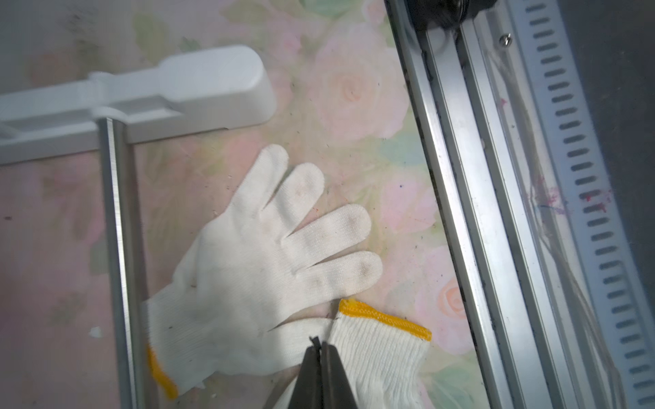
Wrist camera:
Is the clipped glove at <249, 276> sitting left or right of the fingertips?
left
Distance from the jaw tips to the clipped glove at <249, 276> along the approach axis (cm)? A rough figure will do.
~8 cm
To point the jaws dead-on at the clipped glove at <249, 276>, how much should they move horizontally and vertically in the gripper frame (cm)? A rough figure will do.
6 cm left, 3 cm down
